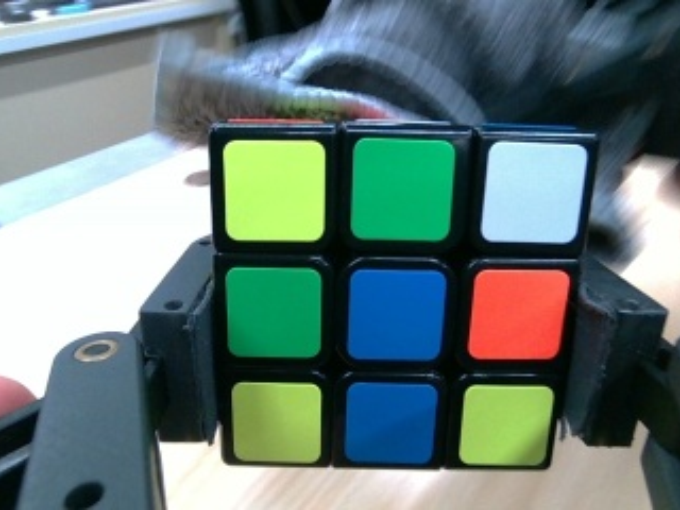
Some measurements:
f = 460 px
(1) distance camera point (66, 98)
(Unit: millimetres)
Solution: 1451
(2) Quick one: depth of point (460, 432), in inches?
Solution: 3.4
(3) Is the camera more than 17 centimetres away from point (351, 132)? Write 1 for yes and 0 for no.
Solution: 0
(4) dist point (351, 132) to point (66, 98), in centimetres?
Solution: 170.3
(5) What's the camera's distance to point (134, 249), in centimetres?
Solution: 38.0
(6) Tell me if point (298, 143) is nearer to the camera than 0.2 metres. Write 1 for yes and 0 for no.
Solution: 1
